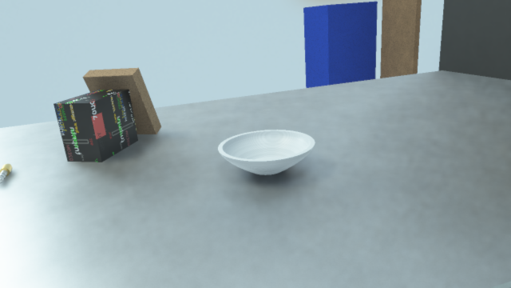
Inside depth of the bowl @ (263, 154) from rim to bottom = 2 cm
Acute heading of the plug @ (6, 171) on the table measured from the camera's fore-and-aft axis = 21°
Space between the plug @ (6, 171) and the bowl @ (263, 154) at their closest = 24 cm
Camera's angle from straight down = 72°
